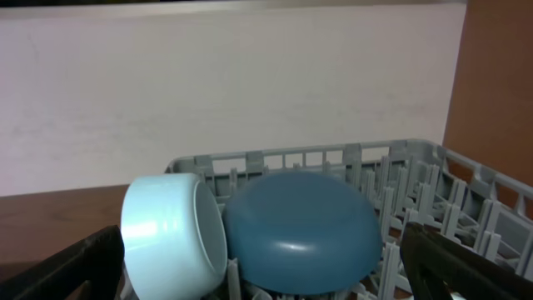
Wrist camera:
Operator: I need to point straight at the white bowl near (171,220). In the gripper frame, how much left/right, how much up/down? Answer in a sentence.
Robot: The gripper should go 0.065 meters left and 0.053 meters down.
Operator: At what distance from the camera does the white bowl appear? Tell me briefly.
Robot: 0.189 meters, roughly.
